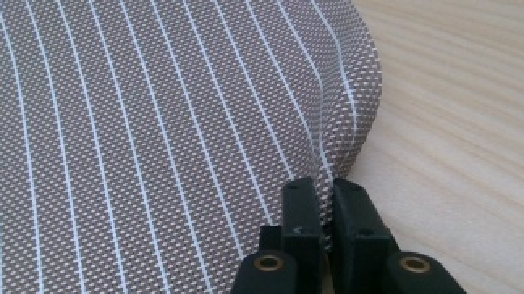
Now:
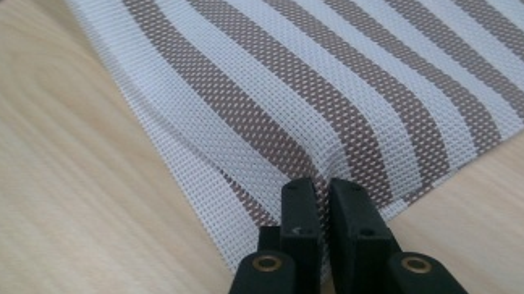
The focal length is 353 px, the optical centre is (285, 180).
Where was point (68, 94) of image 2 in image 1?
out of view
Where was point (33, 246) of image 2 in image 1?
out of view
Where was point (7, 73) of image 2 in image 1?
out of view
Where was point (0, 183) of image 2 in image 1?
out of view
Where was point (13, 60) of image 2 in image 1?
out of view
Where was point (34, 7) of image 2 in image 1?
out of view
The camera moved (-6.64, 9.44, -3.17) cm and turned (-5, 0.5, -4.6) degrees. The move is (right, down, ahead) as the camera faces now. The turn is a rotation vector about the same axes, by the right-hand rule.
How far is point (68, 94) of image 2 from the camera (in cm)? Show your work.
Same point in image 1: out of view, so can't triangulate
Depth ≈ 13.5 cm
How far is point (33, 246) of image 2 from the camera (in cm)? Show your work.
Same point in image 1: out of view, so can't triangulate
Depth ≈ 11.6 cm
